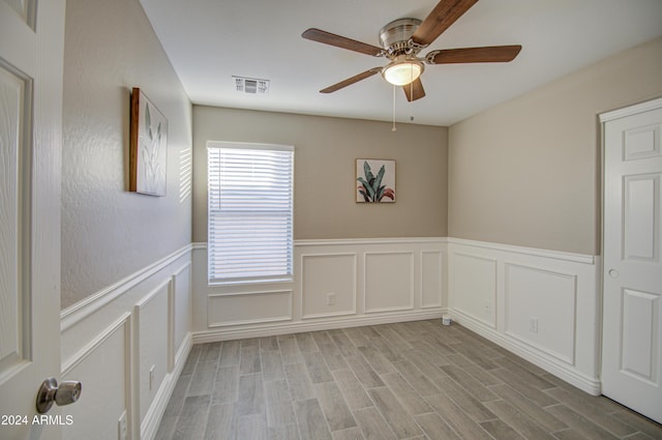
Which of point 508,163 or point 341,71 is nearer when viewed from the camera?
point 341,71

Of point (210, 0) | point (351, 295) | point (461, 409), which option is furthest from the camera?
point (351, 295)

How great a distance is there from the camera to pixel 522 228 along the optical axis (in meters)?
2.86

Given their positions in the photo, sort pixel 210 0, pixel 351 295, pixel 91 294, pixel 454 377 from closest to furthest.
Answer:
pixel 91 294
pixel 210 0
pixel 454 377
pixel 351 295

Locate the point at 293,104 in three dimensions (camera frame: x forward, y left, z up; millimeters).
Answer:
(3090, 401, 1230)

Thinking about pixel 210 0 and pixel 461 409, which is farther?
pixel 461 409

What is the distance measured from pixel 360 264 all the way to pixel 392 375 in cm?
136

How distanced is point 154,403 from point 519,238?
3.33 meters

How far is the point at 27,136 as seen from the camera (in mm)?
582

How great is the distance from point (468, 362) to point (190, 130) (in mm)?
3568

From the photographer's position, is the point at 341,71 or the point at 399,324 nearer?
the point at 341,71

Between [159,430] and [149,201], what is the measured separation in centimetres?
147

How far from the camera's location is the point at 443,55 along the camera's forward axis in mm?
1624

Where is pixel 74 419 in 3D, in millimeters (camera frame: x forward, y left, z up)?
(1023, 901, -702)

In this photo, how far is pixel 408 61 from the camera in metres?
1.71

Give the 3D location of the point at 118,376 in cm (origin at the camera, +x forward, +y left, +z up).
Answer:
(138, 101, -74)

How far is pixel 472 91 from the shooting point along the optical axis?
2.76 meters

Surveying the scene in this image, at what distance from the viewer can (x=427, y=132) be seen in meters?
3.85

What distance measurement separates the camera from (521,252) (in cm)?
286

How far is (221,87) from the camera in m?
2.68

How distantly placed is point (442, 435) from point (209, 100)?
345 centimetres

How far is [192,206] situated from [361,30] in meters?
2.35

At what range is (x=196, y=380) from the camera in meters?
2.43
